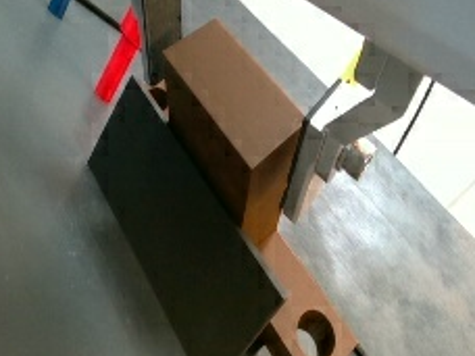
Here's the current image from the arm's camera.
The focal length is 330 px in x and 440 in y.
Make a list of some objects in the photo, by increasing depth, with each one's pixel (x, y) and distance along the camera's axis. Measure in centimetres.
brown block with hole: [240, 128], 12.6 cm
red plastic peg: [119, 61], 26.3 cm

